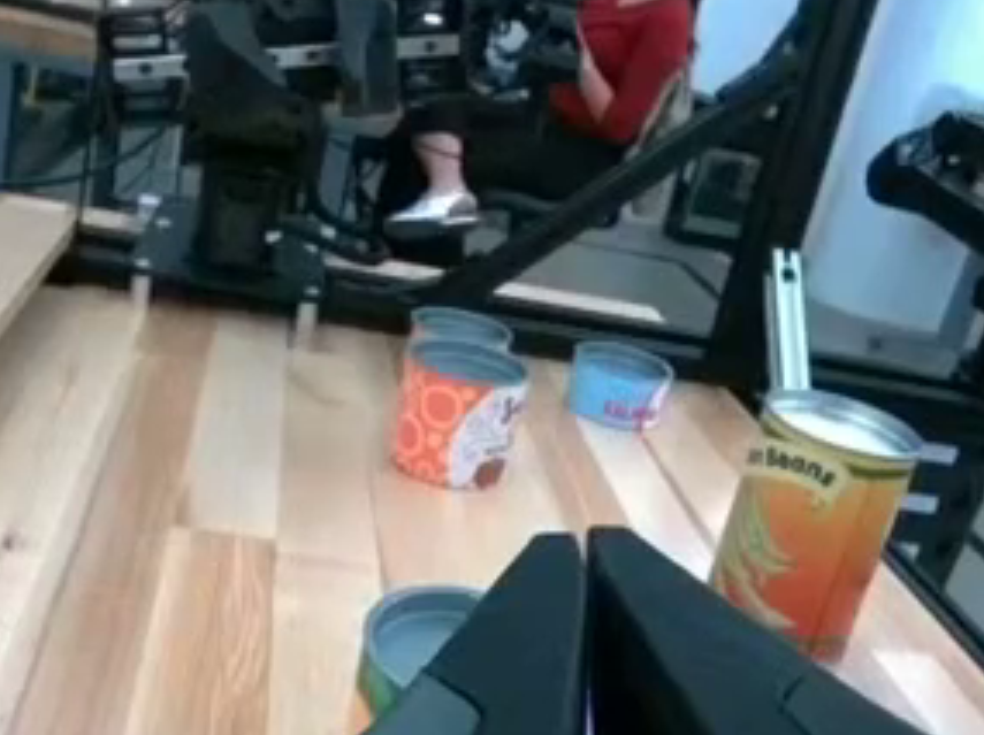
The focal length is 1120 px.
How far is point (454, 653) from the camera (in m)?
0.077
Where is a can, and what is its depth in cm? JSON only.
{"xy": [830, 460], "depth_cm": 44.7}
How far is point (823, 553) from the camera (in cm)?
46.1
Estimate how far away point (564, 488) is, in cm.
60.2
